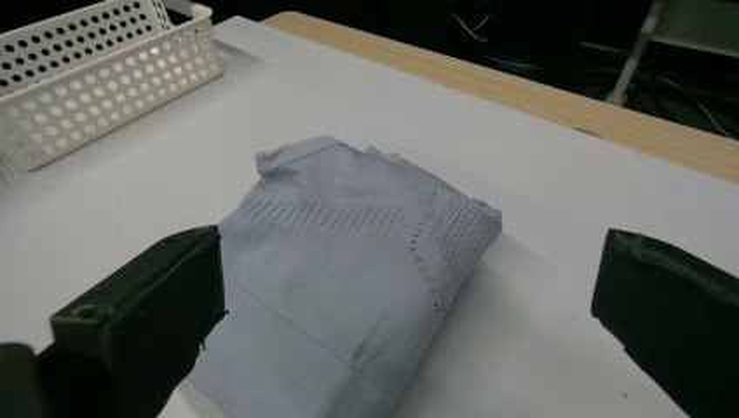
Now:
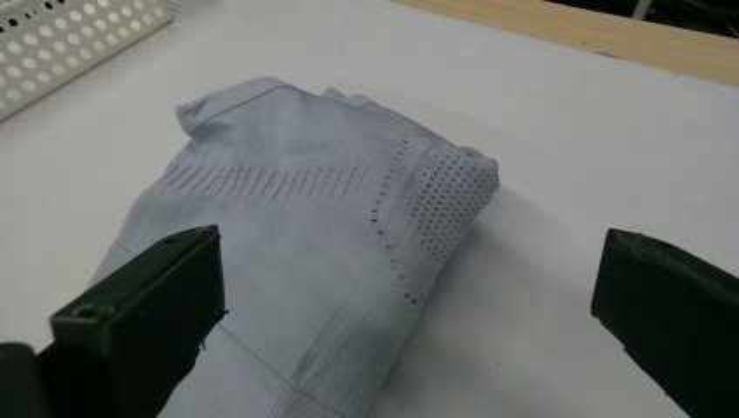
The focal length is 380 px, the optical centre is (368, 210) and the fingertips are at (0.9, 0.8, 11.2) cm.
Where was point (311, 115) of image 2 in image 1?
[361, 168]
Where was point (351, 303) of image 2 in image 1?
[395, 308]
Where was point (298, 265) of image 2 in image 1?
[352, 280]
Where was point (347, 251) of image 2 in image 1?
[391, 271]
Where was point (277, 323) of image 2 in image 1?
[337, 321]
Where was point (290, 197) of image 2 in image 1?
[343, 229]
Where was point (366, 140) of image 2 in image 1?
[406, 189]
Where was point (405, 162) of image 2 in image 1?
[435, 208]
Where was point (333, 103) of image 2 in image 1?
[378, 160]
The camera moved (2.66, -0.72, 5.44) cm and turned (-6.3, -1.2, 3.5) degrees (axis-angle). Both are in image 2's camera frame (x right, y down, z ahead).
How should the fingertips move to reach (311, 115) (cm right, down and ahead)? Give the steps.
Match in image 1: (361, 168)
Lens distortion: small
Corrected for the turn = (361, 168) rotated by (6.3, 1.2, -3.5) degrees = (365, 125)
Shift in x = 365 - 311 = 54 px
Pixels from centre = 365 - 368 = -3 px
Depth = (focal length * move right - pixels from centre * move ahead) / shift = (380 * 2.66 - (-3) * 5.44) / 54 = (1010.8 - (-16.32)) / 54 = 1027.12 / 54 = 19.0 cm
Right of the camera = (x - centre x) * depth / focal length = (311 - 368) * 19.0 / 380 = -2.9 cm
Down from the camera = (y - centre y) * depth / focal length = (115 - 210) * 19.0 / 380 = -4.8 cm
Offset = (right, down, depth) - fingertips = (-2.9, -4.8, 19.0) - (0.9, 0.8, 11.2) = (-3.8, -5.6, 7.8) cm
Would the fingertips close on that exact spot? no
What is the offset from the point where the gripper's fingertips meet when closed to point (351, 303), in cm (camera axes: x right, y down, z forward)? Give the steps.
Match in image 1: (395, 308)
Lens distortion: small
Corrected for the turn = (395, 308) rotated by (6.3, 1.2, -3.5) degrees = (407, 263)
Shift in x = 407 - 351 = 56 px
Pixels from centre = 407 - 368 = 39 px
Depth = (focal length * move right - pixels from centre * move ahead) / shift = (380 * 2.66 - 39 * 5.44) / 56 = (1010.8 - 212.16) / 56 = 798.64 / 56 = 14.3 cm
Right of the camera = (x - centre x) * depth / focal length = (351 - 368) * 14.3 / 380 = -0.6 cm
Down from the camera = (y - centre y) * depth / focal length = (303 - 210) * 14.3 / 380 = 3.5 cm
Offset = (right, down, depth) - fingertips = (-0.6, 3.5, 14.3) - (0.9, 0.8, 11.2) = (-1.5, 2.7, 3.1) cm
Would the fingertips close on that exact spot? no
